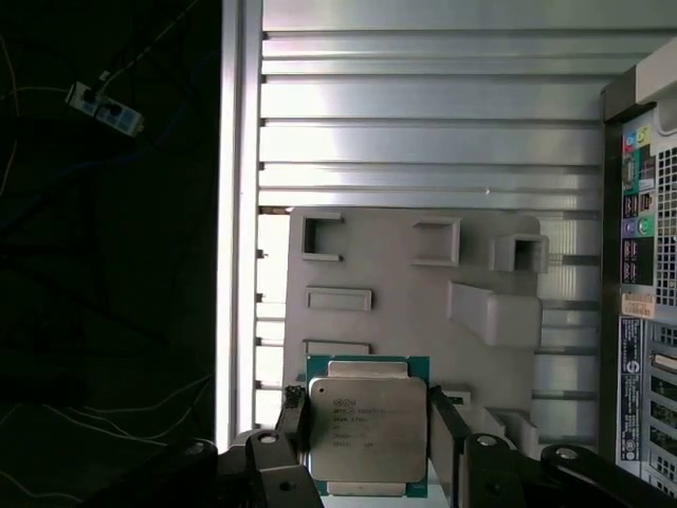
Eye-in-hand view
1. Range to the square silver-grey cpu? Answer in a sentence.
The range from the camera to the square silver-grey cpu is 14.8 centimeters.
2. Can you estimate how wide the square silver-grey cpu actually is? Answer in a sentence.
Side to side, the width of the square silver-grey cpu is about 4.0 centimeters.
